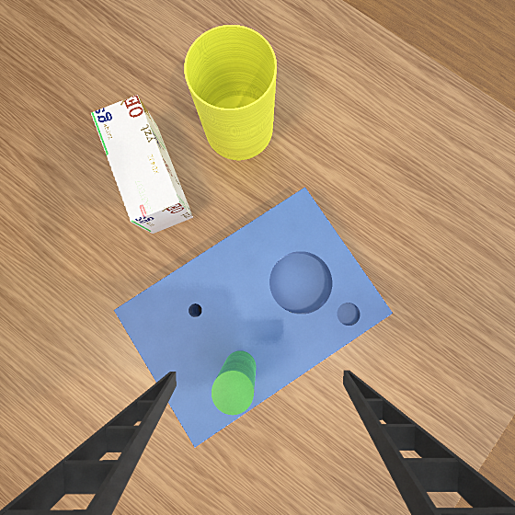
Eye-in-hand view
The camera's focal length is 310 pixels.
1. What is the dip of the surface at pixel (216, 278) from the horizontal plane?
0 deg.
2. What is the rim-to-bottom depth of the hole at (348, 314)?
0.7 centimetres.
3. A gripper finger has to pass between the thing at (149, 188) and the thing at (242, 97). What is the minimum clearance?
4.2 centimetres.
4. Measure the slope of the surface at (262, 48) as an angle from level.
90 deg.
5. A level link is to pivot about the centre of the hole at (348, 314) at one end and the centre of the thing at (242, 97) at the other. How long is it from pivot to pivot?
20.7 centimetres.
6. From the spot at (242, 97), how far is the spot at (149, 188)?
14.3 centimetres.
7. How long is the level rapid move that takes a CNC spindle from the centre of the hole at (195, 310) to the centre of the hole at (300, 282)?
9.1 centimetres.
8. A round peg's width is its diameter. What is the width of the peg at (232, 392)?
2.6 centimetres.
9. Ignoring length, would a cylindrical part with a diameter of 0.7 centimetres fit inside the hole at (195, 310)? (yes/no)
Yes.
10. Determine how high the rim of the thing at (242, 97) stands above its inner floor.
8.3 centimetres.
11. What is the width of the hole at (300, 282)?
5.3 centimetres.
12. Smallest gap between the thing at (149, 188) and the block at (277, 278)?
4.3 centimetres.
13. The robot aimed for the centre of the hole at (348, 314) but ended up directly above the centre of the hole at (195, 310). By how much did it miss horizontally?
12.7 centimetres.
